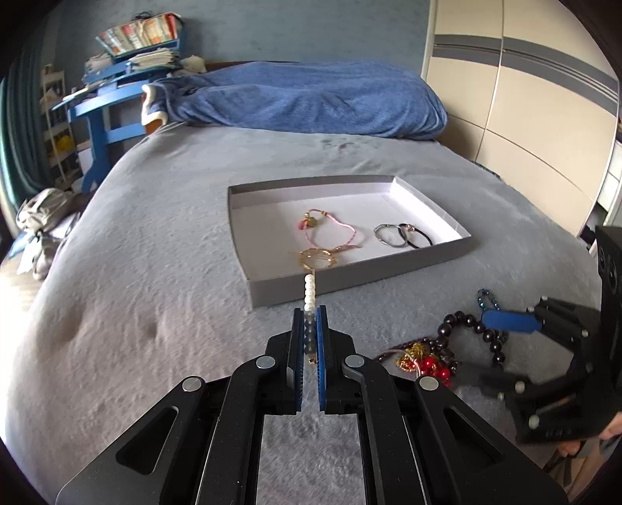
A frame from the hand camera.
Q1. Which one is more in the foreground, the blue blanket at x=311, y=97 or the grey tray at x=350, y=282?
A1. the grey tray

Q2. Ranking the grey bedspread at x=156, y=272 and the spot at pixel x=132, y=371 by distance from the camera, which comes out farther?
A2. the grey bedspread at x=156, y=272

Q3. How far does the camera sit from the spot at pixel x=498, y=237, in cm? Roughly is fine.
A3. 35cm

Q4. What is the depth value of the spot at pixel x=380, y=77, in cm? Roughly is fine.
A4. 90cm

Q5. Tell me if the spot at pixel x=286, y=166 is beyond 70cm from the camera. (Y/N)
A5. N

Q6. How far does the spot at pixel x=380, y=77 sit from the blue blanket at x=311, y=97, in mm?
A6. 418mm

